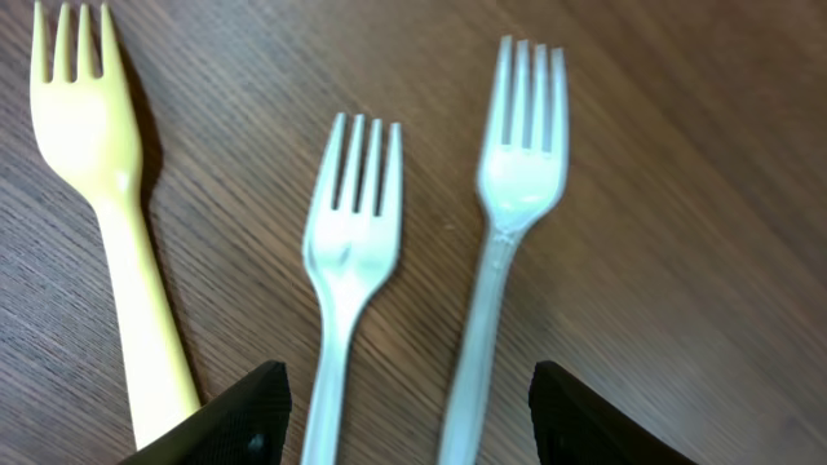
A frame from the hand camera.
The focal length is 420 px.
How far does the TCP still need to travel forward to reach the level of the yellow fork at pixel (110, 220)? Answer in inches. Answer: ~1.6 inches
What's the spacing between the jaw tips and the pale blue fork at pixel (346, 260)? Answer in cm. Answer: ~4.5 centimetres
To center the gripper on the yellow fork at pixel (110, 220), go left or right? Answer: left
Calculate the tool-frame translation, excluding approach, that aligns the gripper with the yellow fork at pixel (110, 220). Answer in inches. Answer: 3.5 inches left and 0.8 inches up
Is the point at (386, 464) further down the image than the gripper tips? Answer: yes
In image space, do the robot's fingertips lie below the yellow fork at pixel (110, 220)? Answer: yes
